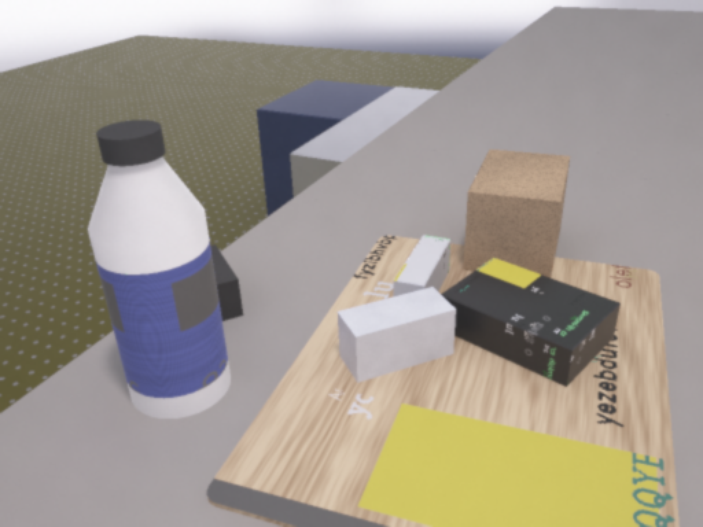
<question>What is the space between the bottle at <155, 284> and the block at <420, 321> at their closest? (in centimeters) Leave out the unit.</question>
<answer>6.7</answer>
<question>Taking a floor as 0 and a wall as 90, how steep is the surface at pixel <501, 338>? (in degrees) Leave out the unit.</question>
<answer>90</answer>
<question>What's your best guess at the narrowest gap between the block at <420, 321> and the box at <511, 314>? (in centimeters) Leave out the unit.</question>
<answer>0.4</answer>
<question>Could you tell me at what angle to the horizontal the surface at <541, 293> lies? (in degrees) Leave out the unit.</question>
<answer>0</answer>
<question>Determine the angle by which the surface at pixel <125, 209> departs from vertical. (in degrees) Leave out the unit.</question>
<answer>28</answer>
